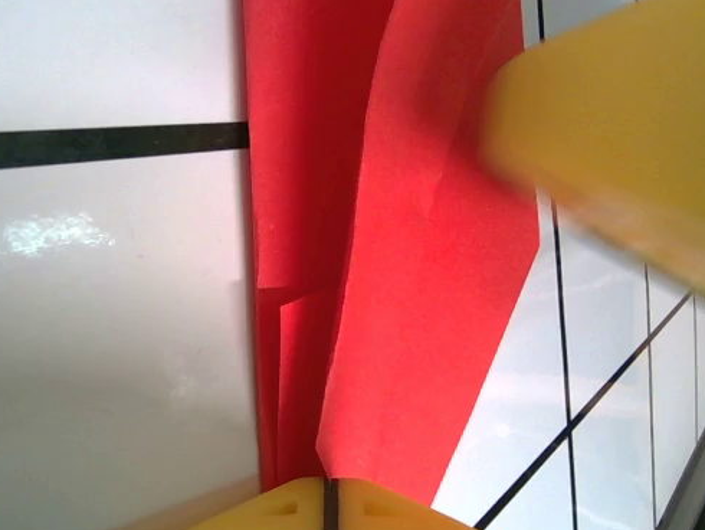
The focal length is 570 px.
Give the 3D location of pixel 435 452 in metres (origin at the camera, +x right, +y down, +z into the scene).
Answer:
(0.018, 0.042, 0.125)

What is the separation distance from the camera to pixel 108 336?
70 mm

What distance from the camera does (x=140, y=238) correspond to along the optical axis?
74 millimetres

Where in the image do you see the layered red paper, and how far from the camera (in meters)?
(412, 210), 0.111 meters

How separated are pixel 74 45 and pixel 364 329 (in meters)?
0.062

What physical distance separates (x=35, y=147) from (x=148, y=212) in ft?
0.052

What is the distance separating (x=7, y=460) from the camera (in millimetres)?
61

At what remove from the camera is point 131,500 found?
72mm

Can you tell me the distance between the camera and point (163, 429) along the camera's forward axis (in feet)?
0.250

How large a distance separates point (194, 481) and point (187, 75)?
58mm

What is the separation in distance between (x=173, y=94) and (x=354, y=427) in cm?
6.1

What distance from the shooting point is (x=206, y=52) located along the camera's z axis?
0.083 m

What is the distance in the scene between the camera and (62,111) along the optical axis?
67mm

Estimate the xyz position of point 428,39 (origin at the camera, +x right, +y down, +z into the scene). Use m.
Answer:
(0.014, -0.041, 0.107)

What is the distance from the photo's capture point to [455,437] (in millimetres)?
131

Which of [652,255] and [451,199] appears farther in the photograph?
[451,199]

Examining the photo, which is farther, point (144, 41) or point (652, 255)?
point (652, 255)
